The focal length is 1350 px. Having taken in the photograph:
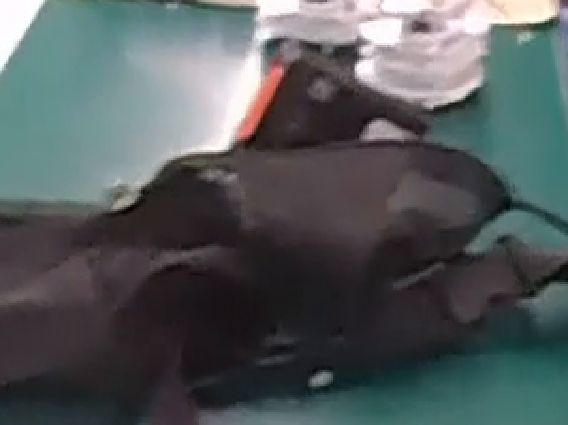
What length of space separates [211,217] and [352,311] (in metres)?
0.074

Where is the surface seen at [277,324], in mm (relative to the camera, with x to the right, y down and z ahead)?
(-3, 47, 565)

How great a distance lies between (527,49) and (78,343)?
394mm

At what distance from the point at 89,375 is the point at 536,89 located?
394mm

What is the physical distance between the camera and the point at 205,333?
55.6 centimetres

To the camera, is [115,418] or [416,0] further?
[416,0]

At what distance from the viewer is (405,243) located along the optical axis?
593 mm

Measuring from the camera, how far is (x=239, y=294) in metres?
0.561

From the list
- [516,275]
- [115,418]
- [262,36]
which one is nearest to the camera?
[115,418]

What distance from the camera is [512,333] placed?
606mm

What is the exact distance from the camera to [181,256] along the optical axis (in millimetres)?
552

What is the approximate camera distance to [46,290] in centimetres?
54.1

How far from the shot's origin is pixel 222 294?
1.831ft

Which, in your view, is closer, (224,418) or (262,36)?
(224,418)

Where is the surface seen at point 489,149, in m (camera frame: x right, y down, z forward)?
(0.119, -0.036, 0.774)

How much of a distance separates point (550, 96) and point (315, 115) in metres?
0.268

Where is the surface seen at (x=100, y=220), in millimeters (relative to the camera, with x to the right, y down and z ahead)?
(-75, 3, 550)

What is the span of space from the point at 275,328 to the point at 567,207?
27.4cm

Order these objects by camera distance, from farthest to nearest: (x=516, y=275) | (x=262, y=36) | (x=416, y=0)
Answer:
(x=262, y=36) → (x=416, y=0) → (x=516, y=275)

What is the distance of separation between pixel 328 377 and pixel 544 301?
4.31 inches

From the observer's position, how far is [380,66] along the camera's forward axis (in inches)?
30.46

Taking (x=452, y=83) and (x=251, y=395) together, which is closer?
(x=251, y=395)

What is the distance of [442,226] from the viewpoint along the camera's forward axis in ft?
1.972
